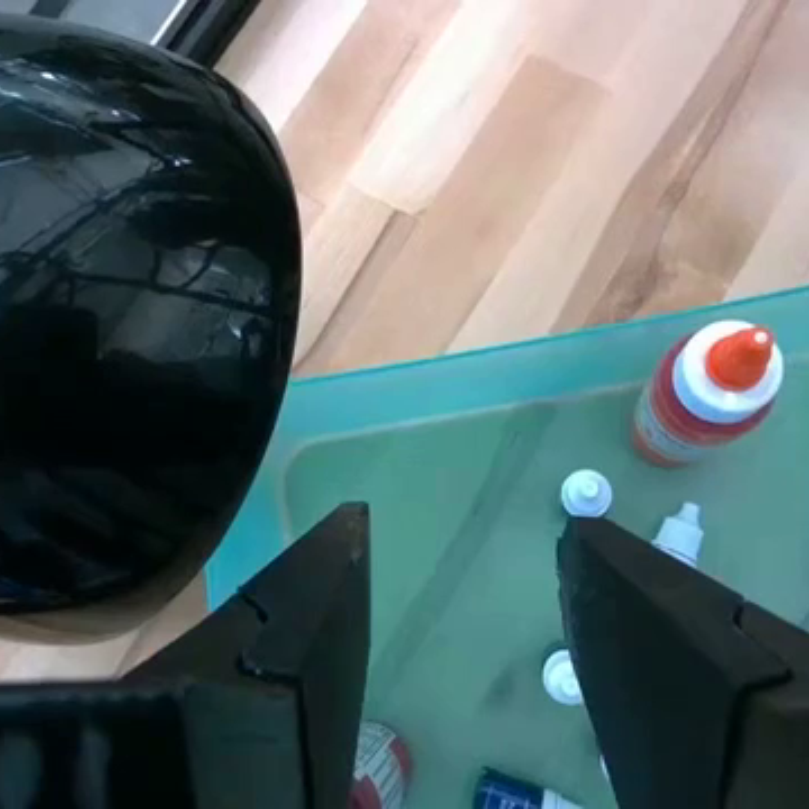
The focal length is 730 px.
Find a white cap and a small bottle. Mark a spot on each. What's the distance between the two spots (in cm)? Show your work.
White cap: pixel (587, 495), depth: about 26.0 cm
Small bottle: pixel (706, 396), depth: about 20.2 cm
Gap across the image: about 3.9 cm
Depth gap = 26.0 - 20.2 = 5.8 cm
Distance = sqrt(gap across the image^2 + depth gap^2) = sqrt(3.9^2 + 5.8^2) = 7.0 cm
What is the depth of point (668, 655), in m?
0.073
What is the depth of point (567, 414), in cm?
30.3
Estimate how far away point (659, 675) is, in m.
0.074
